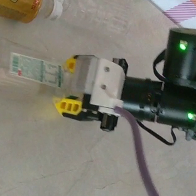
**Question:** Which is the more faraway one, the white cap near <53, 11> or the white-and-green label near <21, 71>?
**Answer:** the white cap

**Question:** To pick up the white-and-green label near <21, 71>, how wide is it across? Measure in cm.
**Answer:** 2.8 centimeters

